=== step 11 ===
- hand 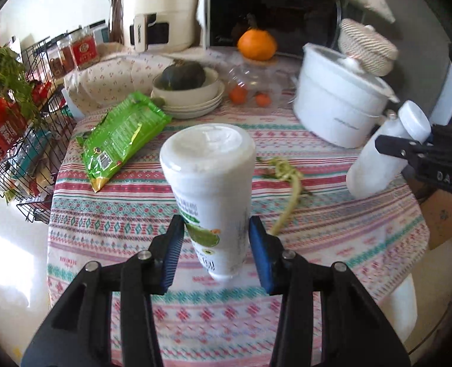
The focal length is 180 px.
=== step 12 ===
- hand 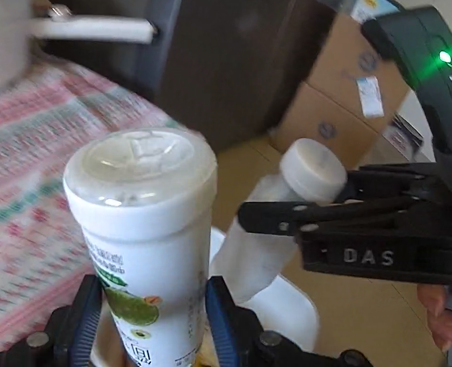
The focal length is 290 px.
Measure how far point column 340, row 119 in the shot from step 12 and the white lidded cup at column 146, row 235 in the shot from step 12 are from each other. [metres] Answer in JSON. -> {"value_m": 1.02}
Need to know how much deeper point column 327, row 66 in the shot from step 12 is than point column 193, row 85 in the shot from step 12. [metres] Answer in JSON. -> {"value_m": 0.31}
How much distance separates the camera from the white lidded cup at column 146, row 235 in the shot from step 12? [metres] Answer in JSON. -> {"value_m": 0.08}
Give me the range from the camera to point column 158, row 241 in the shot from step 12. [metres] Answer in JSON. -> {"value_m": 0.08}
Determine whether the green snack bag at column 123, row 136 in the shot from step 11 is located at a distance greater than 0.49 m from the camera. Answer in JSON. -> {"value": false}
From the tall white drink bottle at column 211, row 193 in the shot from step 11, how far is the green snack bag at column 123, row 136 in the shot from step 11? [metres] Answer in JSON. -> {"value_m": 0.25}
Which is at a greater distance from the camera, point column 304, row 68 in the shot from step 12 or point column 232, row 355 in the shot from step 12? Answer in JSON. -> {"value": "point column 304, row 68 in the shot from step 12"}
